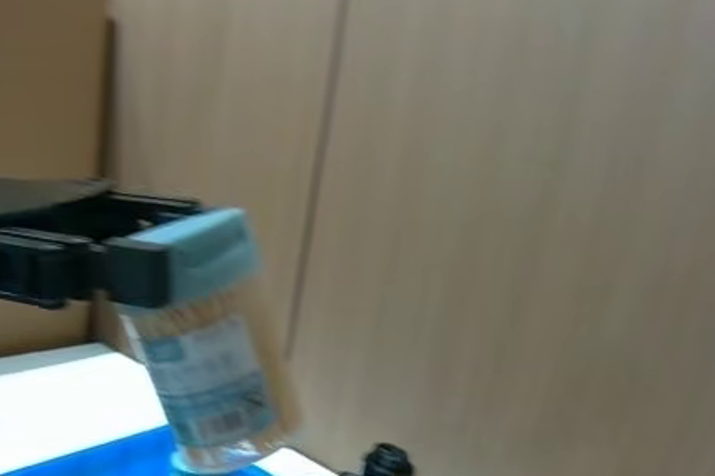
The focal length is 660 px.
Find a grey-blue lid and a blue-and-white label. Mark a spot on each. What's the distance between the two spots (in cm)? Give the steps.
Grey-blue lid: at (211, 248), depth ≈ 20.3 cm
Blue-and-white label: at (207, 374), depth ≈ 21.0 cm
Difference across the image ≈ 4.0 cm
Depth difference = 21.0 - 20.3 = 0.7 cm
Distance = sqrt(difference across the image^2 + depth difference^2) = sqrt(4.0^2 + 0.7^2) = 4.1 cm
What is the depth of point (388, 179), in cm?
67.8
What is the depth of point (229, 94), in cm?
79.1
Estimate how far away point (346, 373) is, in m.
0.743
